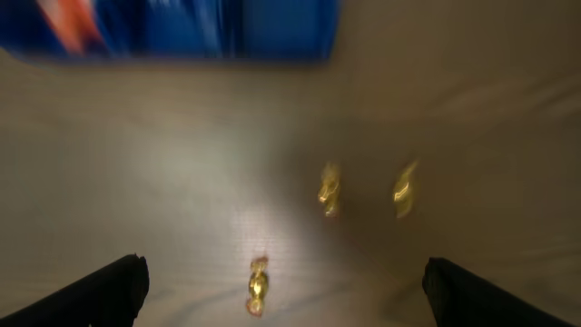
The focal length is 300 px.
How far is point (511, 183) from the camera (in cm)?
32.4
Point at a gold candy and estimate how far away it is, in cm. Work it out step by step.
Position in the image: (331, 173)
Opposite edges: (327, 215), (331, 164)
Apparent size = sqrt((331 - 327)**2 + (215 - 164)**2) = 51 px
Physical size ~ 5.5 cm
Distance from the camera = focal length * physical size / apparent size = 300 * 5.5 / 51 = 32.4 cm
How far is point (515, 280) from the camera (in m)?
0.327
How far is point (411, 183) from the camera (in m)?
0.319
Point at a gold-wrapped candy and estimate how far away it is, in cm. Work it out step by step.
Position in the image: (404, 189)
Opposite edges: (402, 217), (406, 166)
Apparent size = sqrt((406 - 402)**2 + (217 - 166)**2) = 51 px
Physical size ~ 5.6 cm
Distance from the camera = focal length * physical size / apparent size = 300 * 5.6 / 51 = 32.9 cm
